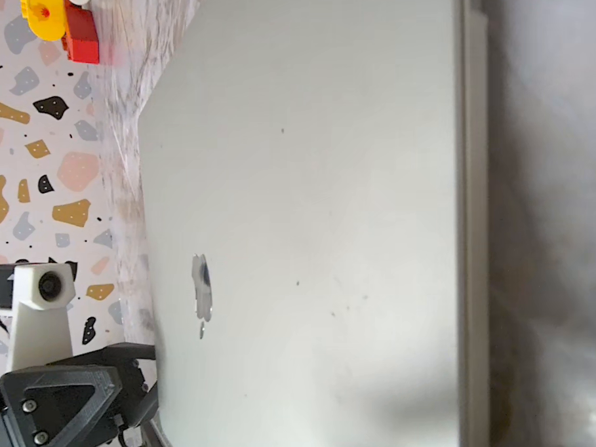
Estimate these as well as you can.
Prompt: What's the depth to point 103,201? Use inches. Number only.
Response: 30.5

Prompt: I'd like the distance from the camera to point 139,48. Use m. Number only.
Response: 0.375

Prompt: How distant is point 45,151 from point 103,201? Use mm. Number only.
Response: 102

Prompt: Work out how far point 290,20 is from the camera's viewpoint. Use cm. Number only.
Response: 12.8

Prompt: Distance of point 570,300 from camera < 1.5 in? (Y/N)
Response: N

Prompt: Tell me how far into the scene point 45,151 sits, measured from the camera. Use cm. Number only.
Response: 74.6

